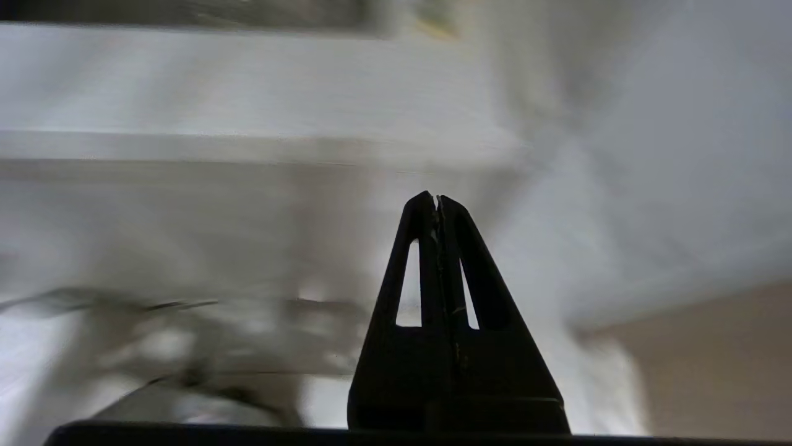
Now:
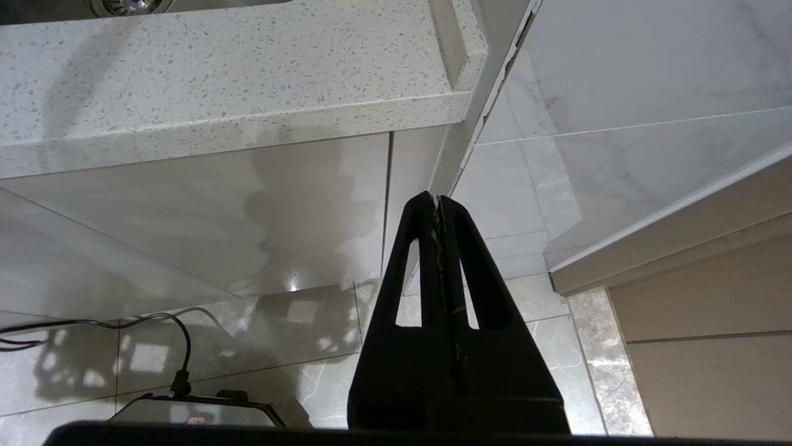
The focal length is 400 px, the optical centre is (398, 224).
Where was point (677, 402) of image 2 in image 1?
out of view
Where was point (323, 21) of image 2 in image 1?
[402, 64]
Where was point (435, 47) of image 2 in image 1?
[502, 101]
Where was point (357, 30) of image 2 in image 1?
[433, 76]
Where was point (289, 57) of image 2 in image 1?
[367, 93]
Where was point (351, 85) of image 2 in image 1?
[421, 125]
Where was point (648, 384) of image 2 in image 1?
out of view
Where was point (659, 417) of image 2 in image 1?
out of view
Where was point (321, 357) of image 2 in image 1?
[329, 370]
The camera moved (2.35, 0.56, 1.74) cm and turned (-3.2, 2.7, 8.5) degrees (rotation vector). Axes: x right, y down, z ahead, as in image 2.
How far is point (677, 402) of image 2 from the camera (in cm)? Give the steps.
Same point in image 1: out of view, so can't triangulate
Estimated depth ≈ 101.1 cm
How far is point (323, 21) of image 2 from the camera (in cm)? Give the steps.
Same point in image 1: (402, 64)
Lens distortion: small
Corrected for the turn = (402, 64) rotated by (3.2, -2.7, -8.5) degrees = (357, 40)
Disparity in x = 357 − 323 = 34 px
Pixels from centre = 357 − 398 = -41 px
Depth = (focal length × move right − pixels from centre × move ahead) ÷ disparity = (400 × 2.35 − (-41) × 1.74) ÷ 34 = (940 − (-71.34)) ÷ 34 = 1011.34 ÷ 34 = 29.7 cm
